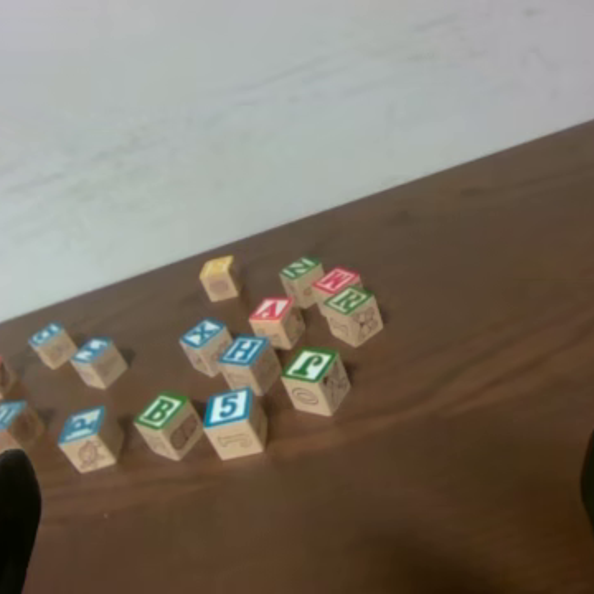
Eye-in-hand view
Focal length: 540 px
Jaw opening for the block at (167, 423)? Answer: The block at (167, 423): about 4.1 cm.
